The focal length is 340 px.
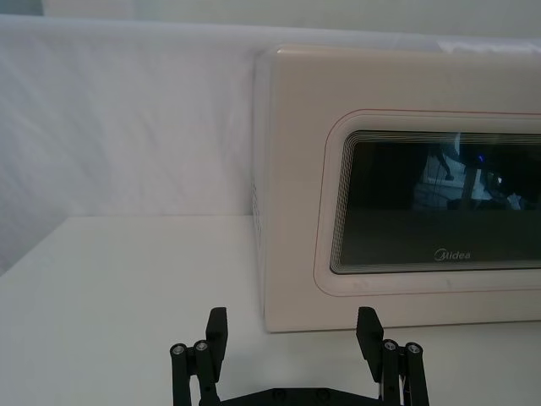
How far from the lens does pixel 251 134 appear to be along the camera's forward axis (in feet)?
1.734

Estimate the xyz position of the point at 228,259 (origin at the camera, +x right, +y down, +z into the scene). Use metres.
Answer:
(-0.059, 0.074, 0.442)

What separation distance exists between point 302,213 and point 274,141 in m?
0.060

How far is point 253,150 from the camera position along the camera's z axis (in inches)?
20.91

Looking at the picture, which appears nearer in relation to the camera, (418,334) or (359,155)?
(359,155)

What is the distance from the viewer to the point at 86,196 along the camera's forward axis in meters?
0.542

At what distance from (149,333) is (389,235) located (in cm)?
23.4

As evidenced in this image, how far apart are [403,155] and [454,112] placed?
0.045 meters

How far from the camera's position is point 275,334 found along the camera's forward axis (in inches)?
12.27

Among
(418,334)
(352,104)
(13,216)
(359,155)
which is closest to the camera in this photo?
(352,104)

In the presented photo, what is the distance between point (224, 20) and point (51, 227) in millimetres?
450

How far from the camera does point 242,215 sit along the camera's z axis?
0.582 m

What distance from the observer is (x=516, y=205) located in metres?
0.283

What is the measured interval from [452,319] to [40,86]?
58.9cm

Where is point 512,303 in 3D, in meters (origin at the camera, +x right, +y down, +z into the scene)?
(0.229, 0.096, 0.318)

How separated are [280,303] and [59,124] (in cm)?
43.0

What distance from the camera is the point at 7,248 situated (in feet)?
1.835

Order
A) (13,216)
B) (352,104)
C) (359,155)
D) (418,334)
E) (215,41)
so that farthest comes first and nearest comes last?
(13,216) > (215,41) > (418,334) > (359,155) > (352,104)

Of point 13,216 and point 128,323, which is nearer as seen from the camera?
point 128,323

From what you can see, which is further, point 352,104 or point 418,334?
point 418,334

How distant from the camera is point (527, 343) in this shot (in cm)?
30.7

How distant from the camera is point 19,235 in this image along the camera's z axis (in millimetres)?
553

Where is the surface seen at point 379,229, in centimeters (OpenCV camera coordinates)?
(8.8, 2.2, 27.8)
